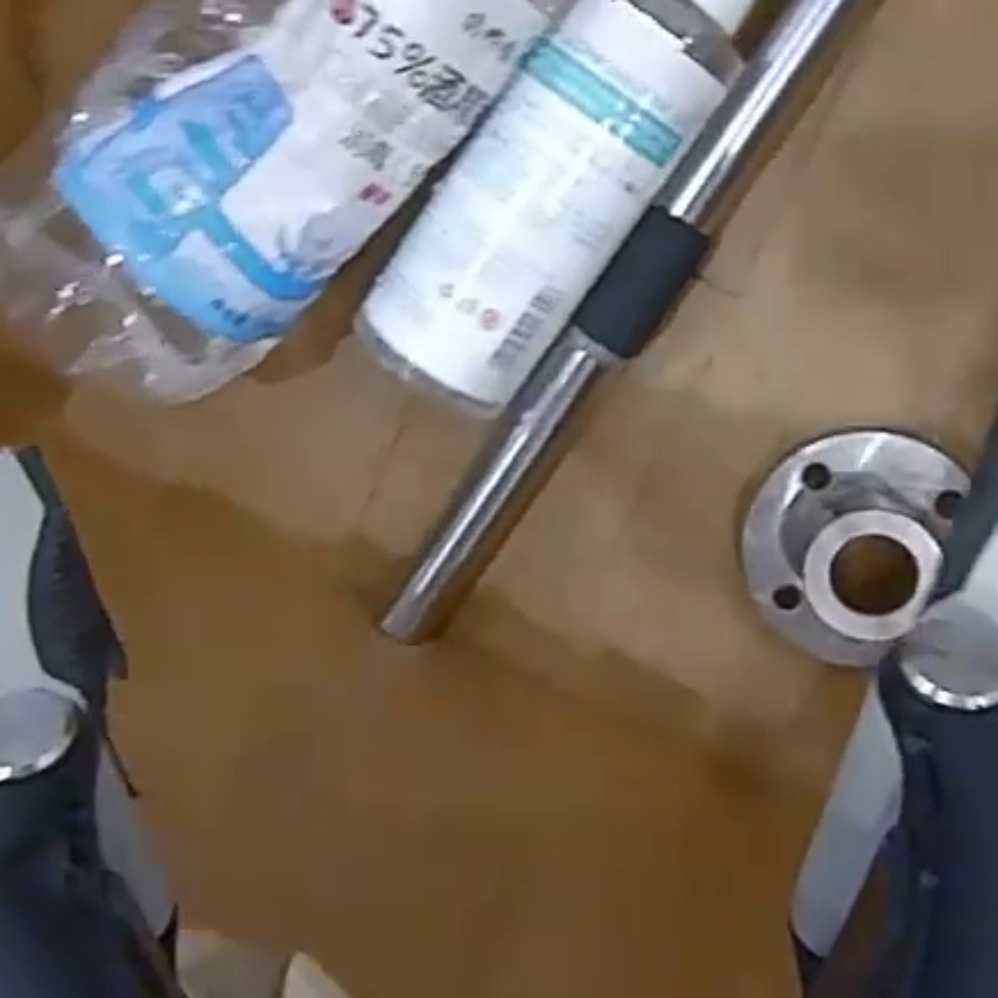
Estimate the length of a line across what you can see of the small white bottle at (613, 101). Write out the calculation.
Physical span ≈ 3.8 cm
Edge pixels: (536, 48), (683, 150)
Apparent span = sqrt((683 - 536)^2 + (150 - 48)^2) = 179 px
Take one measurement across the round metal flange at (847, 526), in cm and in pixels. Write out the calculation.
Physical span ≈ 5.7 cm
Edge pixels: (810, 652), (877, 428)
Apparent span = sqrt((877 - 810)^2 + (652 - 428)^2) = 234 px
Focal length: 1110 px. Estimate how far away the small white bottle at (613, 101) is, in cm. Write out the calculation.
Depth = focal length * physical span / apparent span = 1110 * 3.8 / 179 = 23.6 cm
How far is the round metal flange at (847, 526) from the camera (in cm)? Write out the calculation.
Depth = focal length * physical span / apparent span = 1110 * 5.7 / 234 = 27.0 cm
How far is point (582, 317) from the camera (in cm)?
25.6
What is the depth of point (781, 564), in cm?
26.6
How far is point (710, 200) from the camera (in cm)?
25.1
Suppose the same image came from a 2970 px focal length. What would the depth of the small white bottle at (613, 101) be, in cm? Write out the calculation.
Depth = focal length * physical span / apparent span = 2970 * 3.8 / 179 = 63.1 cm
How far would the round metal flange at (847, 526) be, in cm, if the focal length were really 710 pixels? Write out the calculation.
Depth = focal length * physical span / apparent span = 710 * 5.7 / 234 = 17.3 cm
